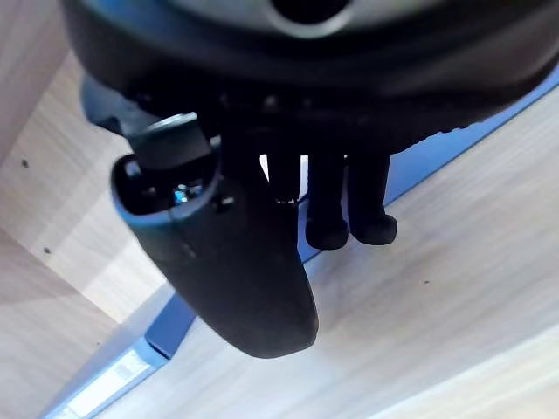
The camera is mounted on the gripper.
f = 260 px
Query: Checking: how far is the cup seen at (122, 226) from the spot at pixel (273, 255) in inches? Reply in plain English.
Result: This photo doesn't show any cup.
